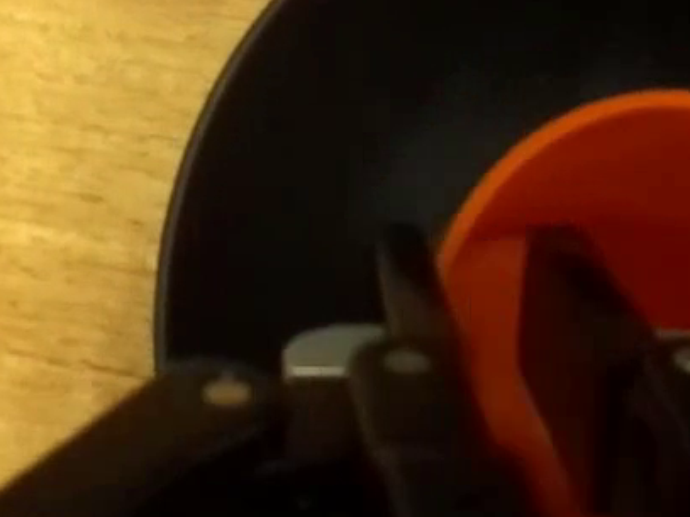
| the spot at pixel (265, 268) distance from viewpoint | 9.2 inches |
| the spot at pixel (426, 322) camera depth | 5.5 inches |
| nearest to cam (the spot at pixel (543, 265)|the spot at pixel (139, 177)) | the spot at pixel (543, 265) |
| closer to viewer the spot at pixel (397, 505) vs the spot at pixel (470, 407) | the spot at pixel (397, 505) |
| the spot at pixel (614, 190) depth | 8.7 inches |
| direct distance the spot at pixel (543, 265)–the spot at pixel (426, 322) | 1.3 inches |
